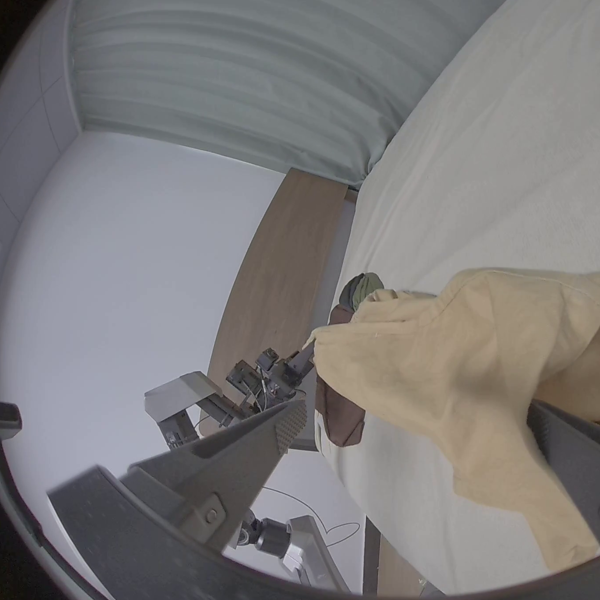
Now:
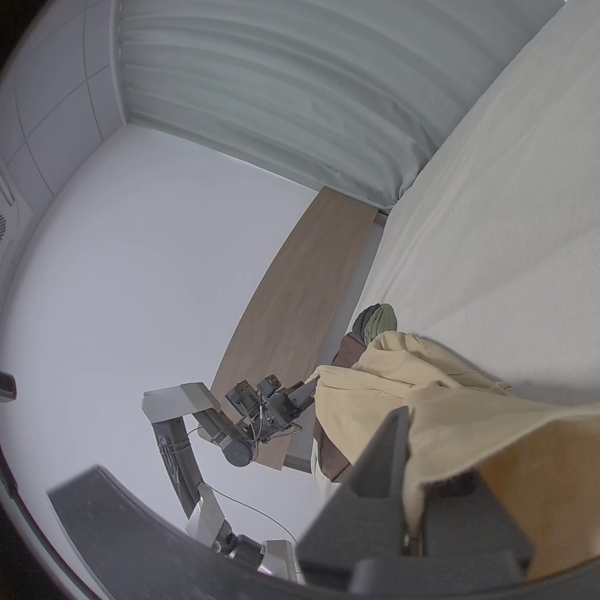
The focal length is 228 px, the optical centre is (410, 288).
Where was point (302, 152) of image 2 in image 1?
[266, 135]
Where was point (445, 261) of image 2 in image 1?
[425, 223]
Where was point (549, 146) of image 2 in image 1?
[513, 113]
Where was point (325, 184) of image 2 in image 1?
[292, 166]
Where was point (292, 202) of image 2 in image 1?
[260, 186]
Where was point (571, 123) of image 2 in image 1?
[531, 92]
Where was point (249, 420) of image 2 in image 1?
[253, 398]
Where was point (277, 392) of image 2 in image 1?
[277, 363]
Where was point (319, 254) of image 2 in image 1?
[295, 236]
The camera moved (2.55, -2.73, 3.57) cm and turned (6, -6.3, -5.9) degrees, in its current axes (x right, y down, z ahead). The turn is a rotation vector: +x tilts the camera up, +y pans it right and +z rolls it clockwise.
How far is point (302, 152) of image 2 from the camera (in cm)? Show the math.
Same point in image 1: (266, 135)
Lens distortion: too large to triangulate
Depth by eye ≈ 115.3 cm
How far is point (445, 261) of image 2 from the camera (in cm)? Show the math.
Same point in image 1: (425, 223)
Lens distortion: small
With the camera's turn undone = (425, 223) rotated by (-6, 6.3, 5.9) degrees = (455, 251)
Shift in x = 455 - 445 = 10 px
Pixels from centre = 455 - 410 = 45 px
Depth = (focal length · move right - pixels from centre · move ahead) / shift = (228 · 2.55 - 45 · 3.57) / 10 = (581.4 - 160.65) / 10 = 420.75 / 10 = 42.1 cm
